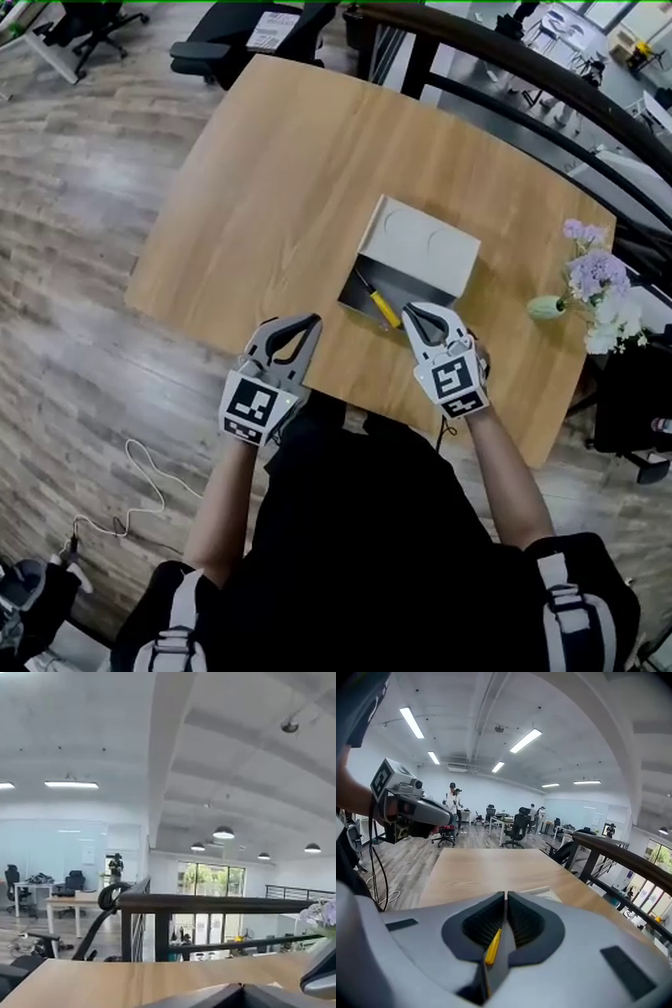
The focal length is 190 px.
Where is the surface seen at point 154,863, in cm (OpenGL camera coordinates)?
(-48.3, -79.9, -678.6)

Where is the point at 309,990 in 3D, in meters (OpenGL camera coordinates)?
(0.146, -0.165, -0.122)

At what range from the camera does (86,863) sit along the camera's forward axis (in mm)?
5126

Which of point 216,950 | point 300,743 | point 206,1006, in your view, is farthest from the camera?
point 300,743

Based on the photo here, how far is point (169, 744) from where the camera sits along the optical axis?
1659mm

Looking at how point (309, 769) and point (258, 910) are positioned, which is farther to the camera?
point (309, 769)

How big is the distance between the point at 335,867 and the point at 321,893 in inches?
44.47

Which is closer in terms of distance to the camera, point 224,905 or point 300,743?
point 224,905

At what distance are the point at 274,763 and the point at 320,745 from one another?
42.93 inches

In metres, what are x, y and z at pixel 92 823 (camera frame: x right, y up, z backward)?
(-2.006, 0.467, -5.375)

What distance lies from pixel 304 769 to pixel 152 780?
3.37 meters

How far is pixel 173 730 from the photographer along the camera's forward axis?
147.3cm

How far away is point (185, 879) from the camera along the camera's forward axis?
6.55 metres

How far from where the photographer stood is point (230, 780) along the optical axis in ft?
15.65

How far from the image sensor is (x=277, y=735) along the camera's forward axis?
312.7 cm

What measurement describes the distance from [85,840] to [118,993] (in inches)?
205.84

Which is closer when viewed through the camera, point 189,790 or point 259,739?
point 259,739

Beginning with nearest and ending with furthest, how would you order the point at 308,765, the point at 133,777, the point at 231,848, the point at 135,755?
the point at 308,765 < the point at 135,755 < the point at 133,777 < the point at 231,848

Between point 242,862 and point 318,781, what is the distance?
12.611ft

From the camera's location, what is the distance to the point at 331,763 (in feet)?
10.19

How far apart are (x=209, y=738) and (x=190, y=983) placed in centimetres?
410.8

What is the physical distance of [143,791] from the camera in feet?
17.95

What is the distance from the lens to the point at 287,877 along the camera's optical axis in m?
6.36
